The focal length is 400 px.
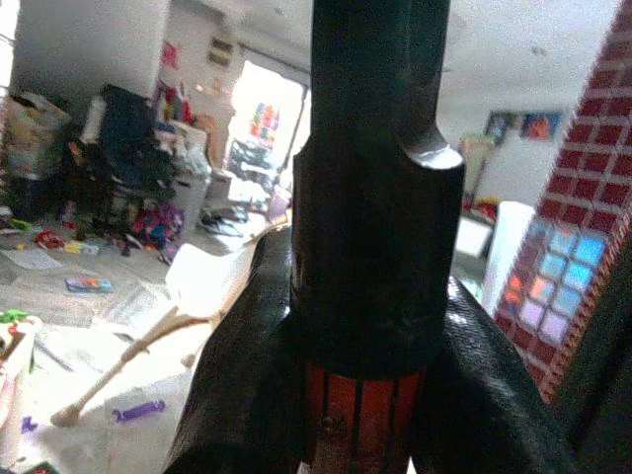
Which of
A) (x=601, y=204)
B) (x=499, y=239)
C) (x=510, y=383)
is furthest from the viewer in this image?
(x=499, y=239)

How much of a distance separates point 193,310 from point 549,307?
815mm

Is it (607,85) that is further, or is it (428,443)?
(607,85)

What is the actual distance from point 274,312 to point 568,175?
2.901 feet

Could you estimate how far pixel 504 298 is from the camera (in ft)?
2.725

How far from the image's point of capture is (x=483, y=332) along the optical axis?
0.061 metres

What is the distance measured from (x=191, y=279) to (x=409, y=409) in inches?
41.97

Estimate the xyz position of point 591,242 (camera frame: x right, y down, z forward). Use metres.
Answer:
(0.480, 0.008, 0.712)

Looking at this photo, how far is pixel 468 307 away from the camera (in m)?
0.066

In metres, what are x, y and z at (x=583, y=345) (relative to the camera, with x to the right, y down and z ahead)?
(0.456, 0.186, 0.696)

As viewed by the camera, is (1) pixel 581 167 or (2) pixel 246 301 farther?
(1) pixel 581 167

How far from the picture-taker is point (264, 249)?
0.080 m

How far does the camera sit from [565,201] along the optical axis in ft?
2.546

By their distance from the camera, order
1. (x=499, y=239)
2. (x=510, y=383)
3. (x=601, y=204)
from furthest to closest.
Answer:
1. (x=499, y=239)
2. (x=601, y=204)
3. (x=510, y=383)

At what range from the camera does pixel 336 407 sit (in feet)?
0.200

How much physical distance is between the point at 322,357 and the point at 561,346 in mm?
790

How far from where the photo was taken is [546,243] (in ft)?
2.565

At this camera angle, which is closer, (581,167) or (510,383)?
(510,383)

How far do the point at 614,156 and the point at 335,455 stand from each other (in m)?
0.861

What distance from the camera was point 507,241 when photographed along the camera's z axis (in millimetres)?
1077

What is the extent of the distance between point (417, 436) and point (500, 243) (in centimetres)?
113.9

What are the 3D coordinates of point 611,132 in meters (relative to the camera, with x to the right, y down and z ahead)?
(0.534, -0.192, 0.735)

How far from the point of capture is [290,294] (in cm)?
6.4
